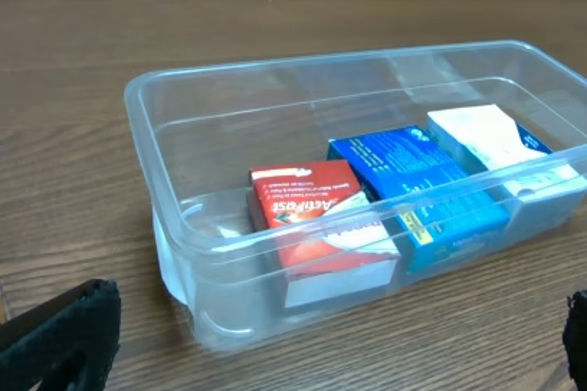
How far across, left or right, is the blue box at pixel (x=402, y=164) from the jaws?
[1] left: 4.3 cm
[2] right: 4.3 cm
[2] right: 4.3 cm
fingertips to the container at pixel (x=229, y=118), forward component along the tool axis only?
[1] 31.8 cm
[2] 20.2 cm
[2] 20.2 cm
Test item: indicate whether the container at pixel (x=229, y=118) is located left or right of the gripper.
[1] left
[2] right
[1] left
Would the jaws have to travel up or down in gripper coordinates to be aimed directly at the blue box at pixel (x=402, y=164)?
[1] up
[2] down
[2] down
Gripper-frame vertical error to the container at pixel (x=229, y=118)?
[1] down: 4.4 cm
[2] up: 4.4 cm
[1] down: 4.4 cm
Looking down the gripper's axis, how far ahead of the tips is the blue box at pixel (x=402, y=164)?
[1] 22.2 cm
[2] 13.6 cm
[1] 22.2 cm
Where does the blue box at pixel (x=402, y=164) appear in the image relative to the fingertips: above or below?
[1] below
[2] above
[2] above
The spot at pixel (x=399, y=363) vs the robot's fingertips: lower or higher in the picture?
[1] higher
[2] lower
[2] lower
